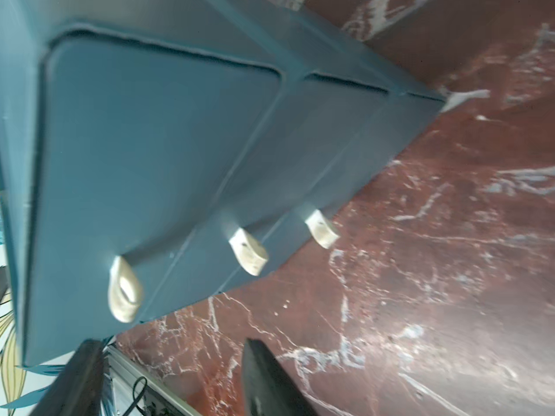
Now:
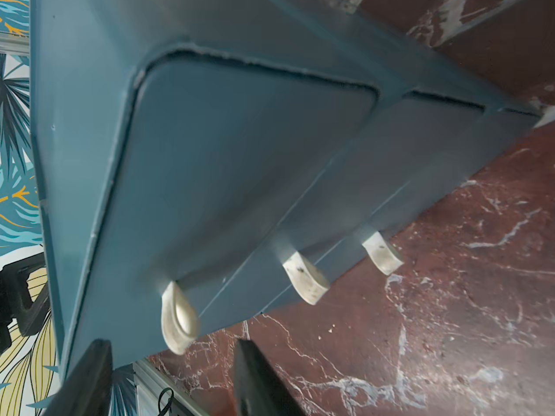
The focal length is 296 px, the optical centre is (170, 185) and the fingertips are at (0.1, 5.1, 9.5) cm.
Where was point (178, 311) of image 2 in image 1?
[123, 282]
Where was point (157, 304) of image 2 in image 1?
[104, 279]
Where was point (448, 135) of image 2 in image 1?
[359, 116]
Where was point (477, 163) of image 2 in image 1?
[397, 144]
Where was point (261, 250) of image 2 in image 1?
[204, 227]
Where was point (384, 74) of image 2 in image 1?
[287, 58]
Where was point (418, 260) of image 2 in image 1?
[356, 235]
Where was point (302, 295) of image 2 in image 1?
[245, 267]
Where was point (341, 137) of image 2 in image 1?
[253, 116]
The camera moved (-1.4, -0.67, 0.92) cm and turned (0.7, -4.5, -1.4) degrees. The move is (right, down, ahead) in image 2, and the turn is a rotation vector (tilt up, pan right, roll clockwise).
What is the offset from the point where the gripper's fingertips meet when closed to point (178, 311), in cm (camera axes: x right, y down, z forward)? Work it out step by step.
In image 1: (123, 282)
Lens distortion: small
With the camera's turn undone = (123, 282) rotated by (-0.7, 4.5, 1.4) degrees = (144, 284)
Shift in x = 144 - 178 = -34 px
Pixels from centre = 144 - 170 = -26 px
Depth = (focal length · move right - pixels from centre · move ahead) / shift = (296 · (-1.4) - (-26) · 0.92) / (-34) = (-414.4 - (-23.92)) / (-34) = -390.48 / (-34) = 11.5 cm
Right of the camera ≈ 0.3 cm
Down from the camera ≈ 4.6 cm
From the fingertips = (right, down, depth) - fingertips = (0.3, 4.6, 11.5) - (0.1, 5.1, 9.5) = (0.2, -0.5, 2.0) cm
Between the fingers? no
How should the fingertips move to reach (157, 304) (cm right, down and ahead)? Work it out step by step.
In image 1: (104, 279)
Lens distortion: small
With the camera's turn undone = (104, 279) rotated by (-0.7, 4.5, 1.4) degrees = (126, 280)
Shift in x = 126 - 157 = -31 px
Pixels from centre = 126 - 170 = -44 px
Depth = (focal length · move right - pixels from centre · move ahead) / shift = (296 · (-1.4) - (-44) · 0.92) / (-31) = (-414.4 - (-40.48)) / (-31) = -373.92 / (-31) = 12.1 cm
Right of the camera ≈ -0.5 cm
Down from the camera ≈ 4.5 cm
From the fingertips = (right, down, depth) - fingertips = (-0.5, 4.5, 12.1) - (0.1, 5.1, 9.5) = (-0.6, -0.6, 2.6) cm
Between the fingers? no
